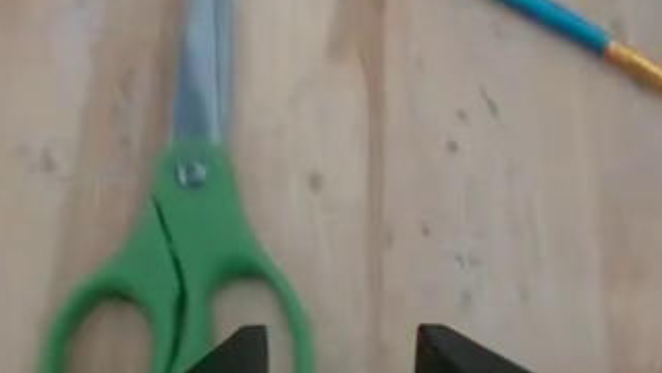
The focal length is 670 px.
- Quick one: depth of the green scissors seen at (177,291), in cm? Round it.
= 14
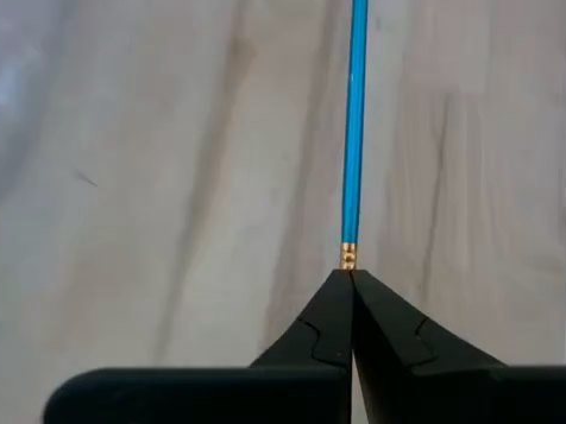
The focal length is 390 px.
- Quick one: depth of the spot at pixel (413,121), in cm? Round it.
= 20
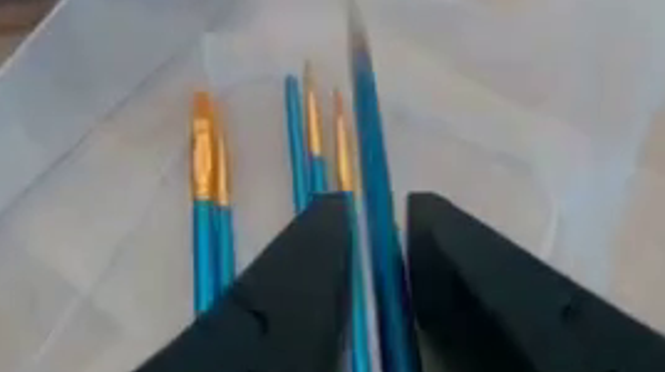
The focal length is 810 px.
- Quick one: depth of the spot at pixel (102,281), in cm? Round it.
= 24
